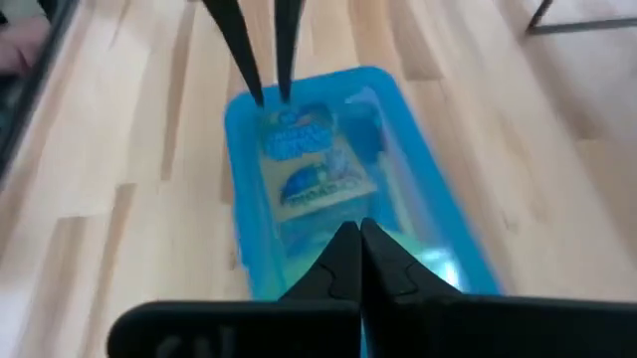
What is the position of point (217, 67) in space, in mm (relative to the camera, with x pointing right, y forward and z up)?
(-108, 331, 117)

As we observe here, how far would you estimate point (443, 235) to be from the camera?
0.237m

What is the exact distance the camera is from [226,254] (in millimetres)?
240

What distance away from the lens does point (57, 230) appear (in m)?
0.250

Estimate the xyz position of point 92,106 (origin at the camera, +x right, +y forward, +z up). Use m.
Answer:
(-0.222, 0.308, 0.071)

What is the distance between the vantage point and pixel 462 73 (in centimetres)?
32.6

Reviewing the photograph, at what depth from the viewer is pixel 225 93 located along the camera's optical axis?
314 mm

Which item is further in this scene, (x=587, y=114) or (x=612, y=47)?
(x=612, y=47)

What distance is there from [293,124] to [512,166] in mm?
190

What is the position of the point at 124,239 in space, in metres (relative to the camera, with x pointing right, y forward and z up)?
(-0.152, 0.246, -0.045)

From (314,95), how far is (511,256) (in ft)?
0.622

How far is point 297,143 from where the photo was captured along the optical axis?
229 mm

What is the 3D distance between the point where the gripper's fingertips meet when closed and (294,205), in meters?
0.105

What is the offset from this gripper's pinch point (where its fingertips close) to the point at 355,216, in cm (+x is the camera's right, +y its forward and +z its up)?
(1.2, 10.6, -0.5)

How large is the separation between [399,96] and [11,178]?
330 millimetres

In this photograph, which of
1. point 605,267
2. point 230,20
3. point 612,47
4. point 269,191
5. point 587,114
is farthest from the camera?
point 612,47

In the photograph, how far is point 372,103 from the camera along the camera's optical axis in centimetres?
25.0

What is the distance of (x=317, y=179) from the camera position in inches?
8.60

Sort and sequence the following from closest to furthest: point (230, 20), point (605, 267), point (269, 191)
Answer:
1. point (230, 20)
2. point (269, 191)
3. point (605, 267)

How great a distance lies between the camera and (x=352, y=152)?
0.230 meters

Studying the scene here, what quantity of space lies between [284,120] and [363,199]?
8.2 centimetres

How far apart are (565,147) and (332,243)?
295mm

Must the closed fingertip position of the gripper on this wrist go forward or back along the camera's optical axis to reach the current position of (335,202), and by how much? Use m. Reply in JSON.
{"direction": "forward", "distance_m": 0.104}

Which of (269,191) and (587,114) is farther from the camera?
(587,114)

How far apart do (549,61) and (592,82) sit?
0.044 metres

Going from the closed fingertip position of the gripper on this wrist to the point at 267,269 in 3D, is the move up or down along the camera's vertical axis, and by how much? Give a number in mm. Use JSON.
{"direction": "down", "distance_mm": 34}

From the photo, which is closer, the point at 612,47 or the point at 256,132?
the point at 256,132
